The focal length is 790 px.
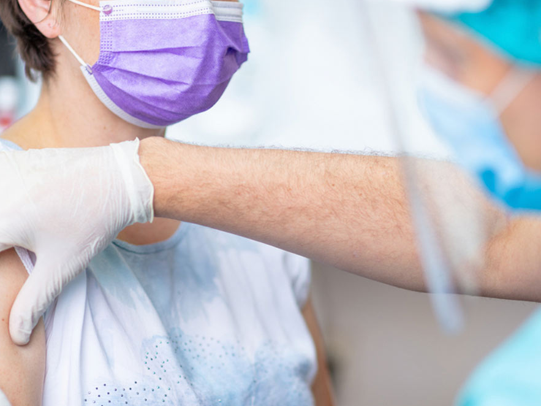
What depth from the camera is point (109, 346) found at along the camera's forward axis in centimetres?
117

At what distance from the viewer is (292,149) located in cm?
132

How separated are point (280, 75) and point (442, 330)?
109 centimetres

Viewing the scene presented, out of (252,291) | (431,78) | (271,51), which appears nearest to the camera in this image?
(431,78)

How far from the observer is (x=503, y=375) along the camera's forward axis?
2.09ft

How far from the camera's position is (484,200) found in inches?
46.1

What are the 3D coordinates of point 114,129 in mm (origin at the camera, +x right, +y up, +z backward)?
(-262, 124, -1324)

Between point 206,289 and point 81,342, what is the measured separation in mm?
267

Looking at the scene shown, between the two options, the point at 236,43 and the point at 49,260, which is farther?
the point at 236,43

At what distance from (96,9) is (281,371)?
67 centimetres

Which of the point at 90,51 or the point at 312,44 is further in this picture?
the point at 312,44

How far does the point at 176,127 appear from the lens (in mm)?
2516

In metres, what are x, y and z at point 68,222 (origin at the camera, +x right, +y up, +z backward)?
(-0.28, -0.03, -1.07)

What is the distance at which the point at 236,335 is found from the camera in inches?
51.6

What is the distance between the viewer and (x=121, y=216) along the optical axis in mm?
1106

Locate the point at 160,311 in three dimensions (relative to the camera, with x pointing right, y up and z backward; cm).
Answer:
(-18, -17, -126)

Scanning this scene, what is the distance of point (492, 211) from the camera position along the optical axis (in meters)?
1.25

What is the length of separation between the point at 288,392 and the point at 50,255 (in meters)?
0.49

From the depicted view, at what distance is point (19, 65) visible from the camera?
2.55m

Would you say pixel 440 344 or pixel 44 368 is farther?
pixel 440 344

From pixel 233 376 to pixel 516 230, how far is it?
505 millimetres

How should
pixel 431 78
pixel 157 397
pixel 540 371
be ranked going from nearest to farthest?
pixel 540 371, pixel 431 78, pixel 157 397

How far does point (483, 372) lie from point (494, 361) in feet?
0.04
